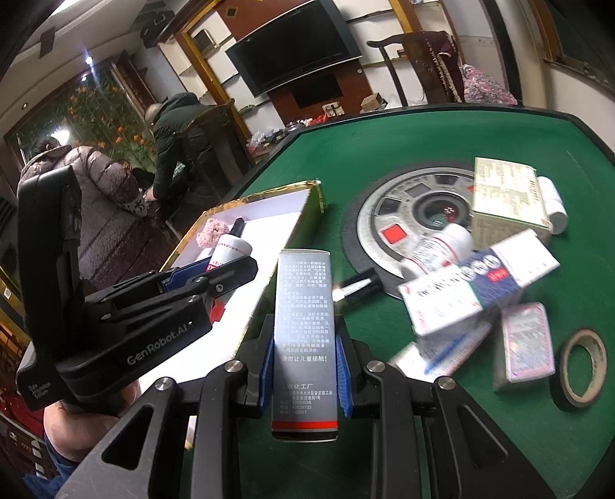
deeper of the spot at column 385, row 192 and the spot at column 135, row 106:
The spot at column 135, row 106.
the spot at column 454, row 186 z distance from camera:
230 millimeters.
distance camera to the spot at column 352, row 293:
183 millimeters.
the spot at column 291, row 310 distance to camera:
105 millimeters.
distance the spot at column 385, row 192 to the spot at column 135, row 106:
3486 millimeters.
